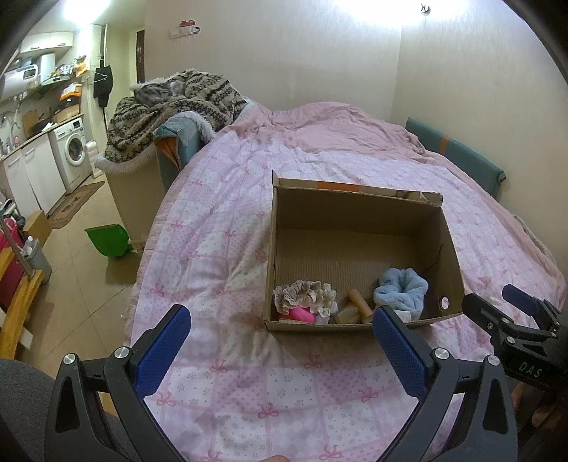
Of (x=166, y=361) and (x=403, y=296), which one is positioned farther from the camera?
(x=403, y=296)

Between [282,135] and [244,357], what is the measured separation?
1092mm

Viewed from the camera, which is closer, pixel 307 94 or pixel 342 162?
pixel 342 162

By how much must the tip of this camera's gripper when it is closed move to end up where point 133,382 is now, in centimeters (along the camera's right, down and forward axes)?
(-5.3, 1.6, -7.8)

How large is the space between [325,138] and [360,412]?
1.208 meters

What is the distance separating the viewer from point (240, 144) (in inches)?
29.38

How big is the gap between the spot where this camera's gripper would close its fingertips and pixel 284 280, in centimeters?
21.0

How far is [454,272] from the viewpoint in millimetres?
252

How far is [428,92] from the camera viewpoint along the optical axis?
1.092 m

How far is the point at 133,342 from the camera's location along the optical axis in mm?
252

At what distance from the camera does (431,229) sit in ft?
1.052

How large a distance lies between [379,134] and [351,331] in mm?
1311

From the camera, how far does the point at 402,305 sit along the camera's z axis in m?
0.269

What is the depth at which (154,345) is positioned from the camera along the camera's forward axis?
7.0cm

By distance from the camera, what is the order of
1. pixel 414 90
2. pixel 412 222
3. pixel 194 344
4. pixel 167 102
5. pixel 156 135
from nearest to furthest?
pixel 194 344
pixel 412 222
pixel 156 135
pixel 167 102
pixel 414 90

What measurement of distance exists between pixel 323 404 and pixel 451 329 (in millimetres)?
254

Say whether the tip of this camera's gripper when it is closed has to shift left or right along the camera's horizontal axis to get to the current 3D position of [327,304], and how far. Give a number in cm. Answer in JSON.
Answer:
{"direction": "right", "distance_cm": 6.5}

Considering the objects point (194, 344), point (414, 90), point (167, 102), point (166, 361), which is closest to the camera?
point (166, 361)

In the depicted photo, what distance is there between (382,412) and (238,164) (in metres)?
0.688

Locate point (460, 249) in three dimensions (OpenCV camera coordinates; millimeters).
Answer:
(465, 20, 427)

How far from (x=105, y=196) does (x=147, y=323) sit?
6.414 feet

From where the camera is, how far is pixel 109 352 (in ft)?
1.992

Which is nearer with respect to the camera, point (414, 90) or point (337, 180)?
point (337, 180)

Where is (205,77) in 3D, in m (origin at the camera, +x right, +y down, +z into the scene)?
(-0.383, -0.821, 0.819)

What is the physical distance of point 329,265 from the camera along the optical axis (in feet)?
1.157

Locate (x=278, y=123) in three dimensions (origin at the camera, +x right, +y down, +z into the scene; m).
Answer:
(-0.019, -0.789, 1.307)

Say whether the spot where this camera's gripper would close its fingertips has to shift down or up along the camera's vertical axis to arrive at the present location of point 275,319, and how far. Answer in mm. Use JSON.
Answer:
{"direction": "down", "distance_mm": 72}
